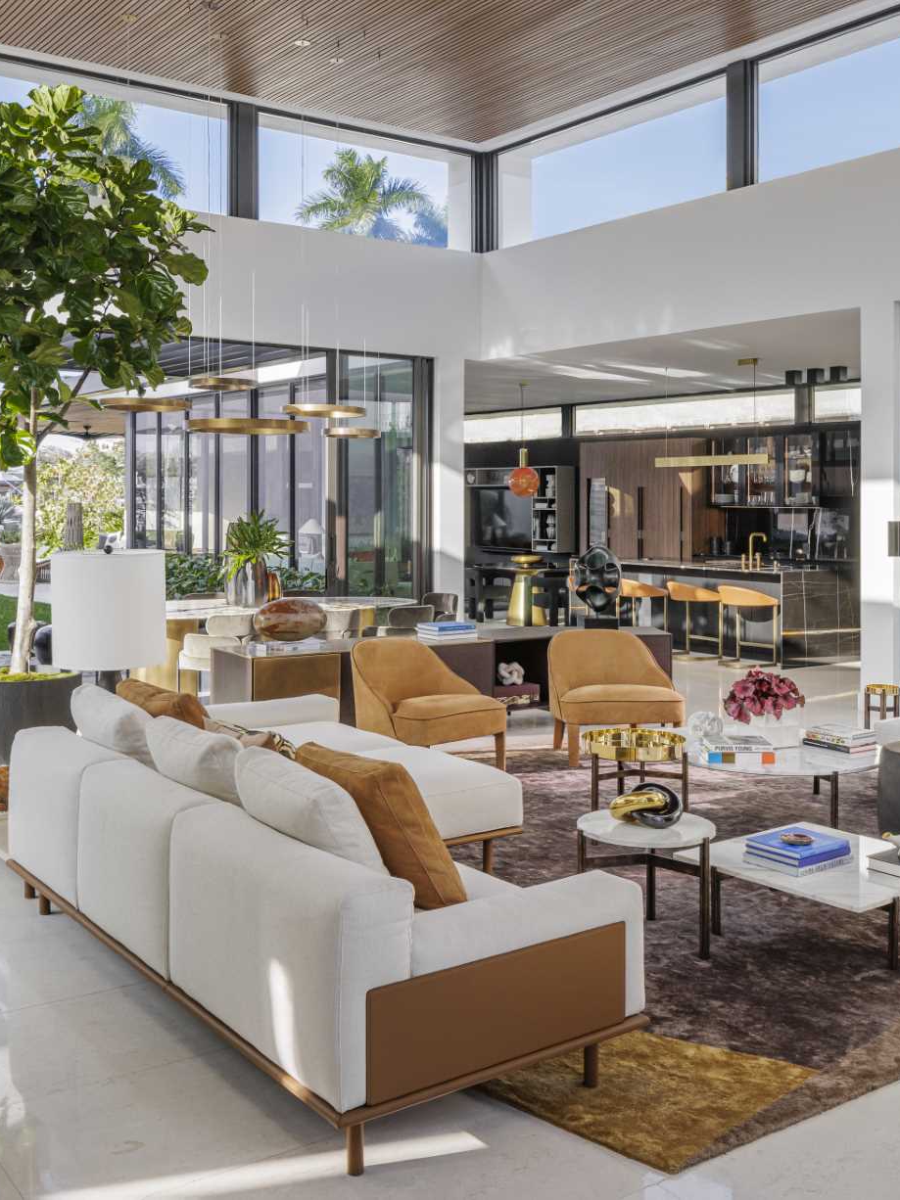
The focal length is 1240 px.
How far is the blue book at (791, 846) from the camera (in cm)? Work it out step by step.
Edges: (747, 837), (849, 856)
Physical size ≈ 33.9 cm
Size in pixels = √((849 − 747)² + (856 − 837)²) = 104 px
Depth = focal length × physical size ÷ size in pixels = 1240 × 33.9 ÷ 104 = 404.2 cm
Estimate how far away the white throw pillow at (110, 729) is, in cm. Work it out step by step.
Edges: (72, 691), (151, 763)
Physical size ≈ 36.7 cm
Size in pixels = √((151 − 72)² + (763 − 691)²) = 107 px
Depth = focal length × physical size ÷ size in pixels = 1240 × 36.7 ÷ 107 = 425.3 cm
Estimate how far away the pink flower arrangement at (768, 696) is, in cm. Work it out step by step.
Edges: (722, 706), (804, 695)
Physical size ≈ 38.4 cm
Size in pixels = √((804 − 722)² + (706 − 695)²) = 83 px
Depth = focal length × physical size ÷ size in pixels = 1240 × 38.4 ÷ 83 = 573.7 cm
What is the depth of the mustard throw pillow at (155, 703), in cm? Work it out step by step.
Edges: (115, 690), (207, 715)
Physical size ≈ 34.0 cm
Size in pixels = √((207 − 115)² + (715 − 690)²) = 95 px
Depth = focal length × physical size ÷ size in pixels = 1240 × 34.0 ÷ 95 = 443.8 cm
